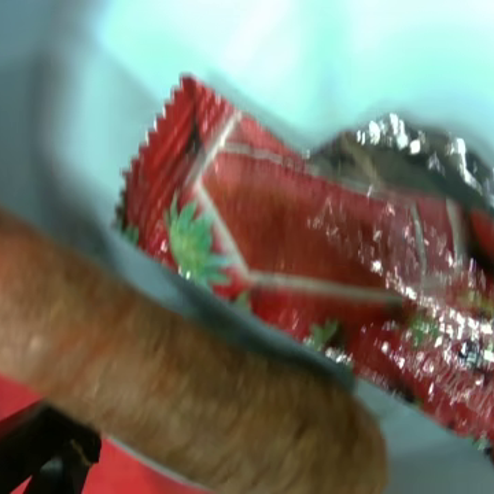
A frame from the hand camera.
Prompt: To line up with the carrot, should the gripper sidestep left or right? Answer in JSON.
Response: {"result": "left"}

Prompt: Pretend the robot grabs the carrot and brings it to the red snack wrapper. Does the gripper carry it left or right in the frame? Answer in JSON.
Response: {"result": "right"}

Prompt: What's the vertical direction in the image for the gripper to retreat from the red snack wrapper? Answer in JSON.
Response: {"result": "down"}

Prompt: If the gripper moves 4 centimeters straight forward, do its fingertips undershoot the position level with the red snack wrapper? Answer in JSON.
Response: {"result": false}

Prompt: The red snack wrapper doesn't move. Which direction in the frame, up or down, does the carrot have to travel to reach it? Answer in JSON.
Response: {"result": "up"}

